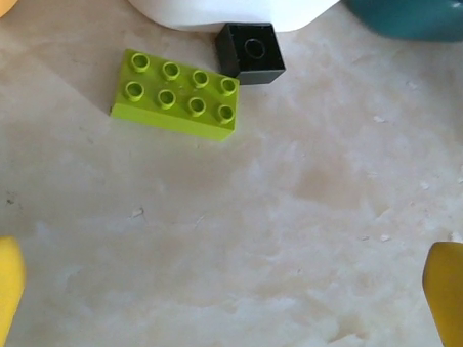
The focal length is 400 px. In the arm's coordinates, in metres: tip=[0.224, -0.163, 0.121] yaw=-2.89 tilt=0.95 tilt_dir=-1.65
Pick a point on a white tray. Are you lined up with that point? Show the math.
White tray: at (207, 6)
Where the gripper would land if it went straight down: (125, 277)
Error right in the picture ≈ 0.018 m
Error up in the picture ≈ 0.127 m
Picture right, in the arm's axes = (cos(yaw), sin(yaw)) = (cos(-2.89), sin(-2.89)) = (-0.969, -0.249)
Picture up, in the arm's axes = (-sin(yaw), cos(yaw)) = (0.249, -0.969)
Move = error right × picture right + error up × picture up = 0.018 × (-0.969, -0.249) + 0.127 × (0.249, -0.969) = (0.014, -0.128) m
Target = tip + move = (0.224, -0.163) + (0.014, -0.128) = (0.238, -0.291) m
Length of the move = √(0.014² + (-0.128)²) = 0.129 m
Lined up (within 0.02 m)? 0.129 ≥ 0.02, so no
